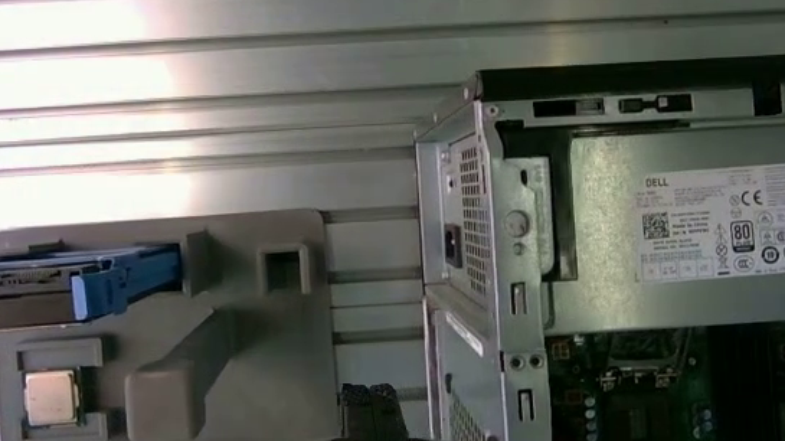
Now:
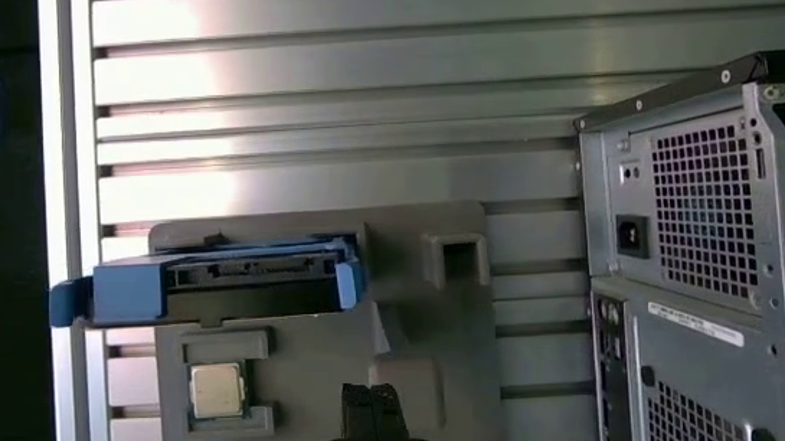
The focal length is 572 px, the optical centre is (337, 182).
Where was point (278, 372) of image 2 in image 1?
[118, 379]
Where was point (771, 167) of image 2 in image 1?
[488, 183]
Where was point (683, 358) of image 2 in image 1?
[462, 366]
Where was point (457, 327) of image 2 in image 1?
[294, 334]
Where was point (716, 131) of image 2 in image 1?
hidden
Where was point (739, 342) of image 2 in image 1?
[481, 352]
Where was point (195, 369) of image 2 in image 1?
[29, 377]
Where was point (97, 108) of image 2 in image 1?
out of view
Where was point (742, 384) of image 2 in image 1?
[484, 392]
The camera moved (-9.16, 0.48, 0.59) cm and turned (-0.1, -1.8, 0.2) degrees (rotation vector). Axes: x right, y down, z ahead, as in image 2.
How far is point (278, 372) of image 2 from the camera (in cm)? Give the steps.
Same point in image 1: (118, 379)
Lens distortion: small
Corrected for the turn = (118, 379) rotated by (0.1, 1.8, -0.2) degrees = (139, 376)
Parallax in x = 139 - 278 = -139 px
Pixels from centre = 139 - 337 = -198 px
Depth = (focal length * move right - pixels from centre * move ahead) / parallax = (572 * (-9.16) - (-198) * 0.59) / (-139) = (-5239.52 - (-116.82)) / (-139) = -5122.7 / (-139) = 36.9 cm
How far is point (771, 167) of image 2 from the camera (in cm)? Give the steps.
Same point in image 1: (488, 183)
Lens distortion: small
Corrected for the turn = (488, 183) rotated by (0.1, 1.8, -0.2) degrees = (507, 181)
Parallax in x = 507 - 771 = -264 px
Pixels from centre = 507 - 337 = 170 px
Depth = (focal length * move right - pixels from centre * move ahead) / parallax = (572 * (-9.16) - 170 * 0.59) / (-264) = (-5239.52 - 100.3) / (-264) = -5339.82 / (-264) = 20.2 cm
